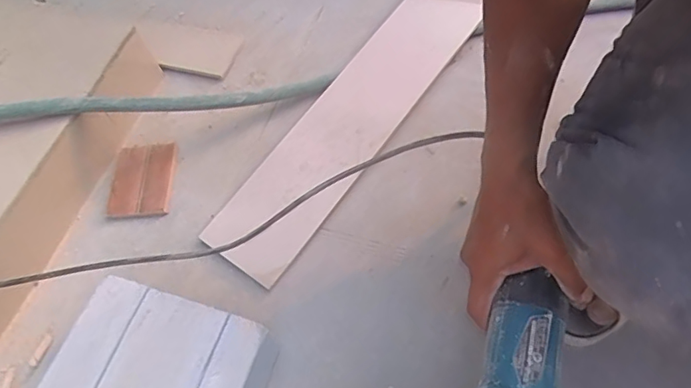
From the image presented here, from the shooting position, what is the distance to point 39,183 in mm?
606

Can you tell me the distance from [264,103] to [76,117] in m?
0.230

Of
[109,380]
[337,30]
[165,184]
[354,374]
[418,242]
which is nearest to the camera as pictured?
[109,380]

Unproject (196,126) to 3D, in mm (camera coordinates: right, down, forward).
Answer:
(-205, -93, 713)

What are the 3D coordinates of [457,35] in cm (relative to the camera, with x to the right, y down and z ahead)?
(16.2, -22.9, 74.8)

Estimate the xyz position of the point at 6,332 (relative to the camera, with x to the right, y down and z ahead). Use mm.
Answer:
(-394, 161, 603)

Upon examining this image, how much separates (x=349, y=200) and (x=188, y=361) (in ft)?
0.864

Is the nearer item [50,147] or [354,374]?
[354,374]

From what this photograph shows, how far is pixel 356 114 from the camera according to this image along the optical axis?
692mm

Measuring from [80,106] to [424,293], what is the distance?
46.3 cm

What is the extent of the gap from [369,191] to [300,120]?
0.454ft

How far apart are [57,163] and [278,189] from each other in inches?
10.45

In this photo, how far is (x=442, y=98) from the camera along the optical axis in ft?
2.364

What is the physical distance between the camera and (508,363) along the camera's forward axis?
383 millimetres

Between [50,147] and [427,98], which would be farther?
[427,98]

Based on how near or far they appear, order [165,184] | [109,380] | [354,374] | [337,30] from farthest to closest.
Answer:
[337,30] > [165,184] > [354,374] > [109,380]

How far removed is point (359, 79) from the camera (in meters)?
0.720

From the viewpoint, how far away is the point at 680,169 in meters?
0.217

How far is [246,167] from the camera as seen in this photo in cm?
66.9

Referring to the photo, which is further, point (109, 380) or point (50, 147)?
point (50, 147)

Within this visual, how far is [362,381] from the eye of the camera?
54.0 cm

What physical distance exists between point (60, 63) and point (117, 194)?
28.2cm

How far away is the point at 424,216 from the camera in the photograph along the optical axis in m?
0.630
